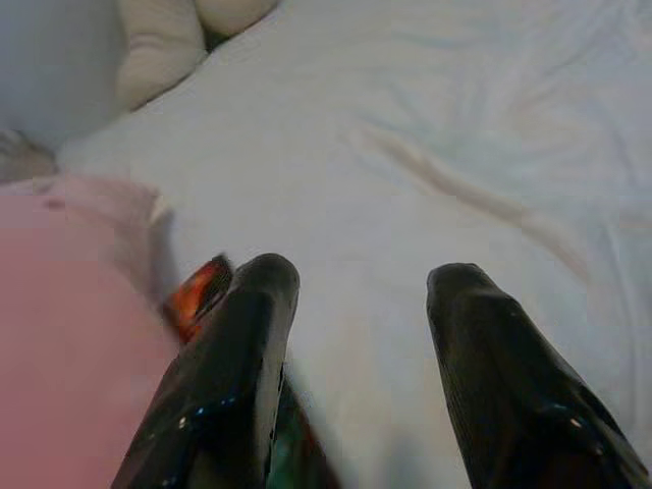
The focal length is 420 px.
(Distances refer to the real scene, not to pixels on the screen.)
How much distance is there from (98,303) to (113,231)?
100 mm

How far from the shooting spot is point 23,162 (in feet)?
2.942

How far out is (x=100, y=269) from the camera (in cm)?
21.2

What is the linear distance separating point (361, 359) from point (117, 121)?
0.959 m

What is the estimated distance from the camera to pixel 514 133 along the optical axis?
25.9 centimetres

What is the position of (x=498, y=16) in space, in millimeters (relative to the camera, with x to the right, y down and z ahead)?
(165, -222, 396)

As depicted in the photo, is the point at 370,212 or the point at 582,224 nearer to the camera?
the point at 582,224

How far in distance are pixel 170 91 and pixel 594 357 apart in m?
0.929

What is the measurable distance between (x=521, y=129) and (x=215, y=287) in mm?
218

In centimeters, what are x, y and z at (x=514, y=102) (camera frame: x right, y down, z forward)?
(12.9, -10.0, 28.3)

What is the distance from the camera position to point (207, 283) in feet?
0.896

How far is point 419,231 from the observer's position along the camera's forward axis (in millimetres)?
233

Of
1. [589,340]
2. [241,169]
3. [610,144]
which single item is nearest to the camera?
[589,340]

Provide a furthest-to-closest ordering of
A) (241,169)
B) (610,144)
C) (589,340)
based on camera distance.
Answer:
(241,169), (610,144), (589,340)

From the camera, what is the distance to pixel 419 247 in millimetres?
224

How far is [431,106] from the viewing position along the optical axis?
0.330 meters

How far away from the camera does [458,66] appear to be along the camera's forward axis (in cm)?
35.9

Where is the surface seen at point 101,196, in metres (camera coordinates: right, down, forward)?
(-0.171, -0.039, 0.313)

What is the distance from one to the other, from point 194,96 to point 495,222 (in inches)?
26.16

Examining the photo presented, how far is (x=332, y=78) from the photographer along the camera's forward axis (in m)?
0.484

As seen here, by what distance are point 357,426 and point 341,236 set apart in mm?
120

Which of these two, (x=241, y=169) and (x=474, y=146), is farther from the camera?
(x=241, y=169)

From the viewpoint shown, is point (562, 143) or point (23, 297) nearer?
point (23, 297)
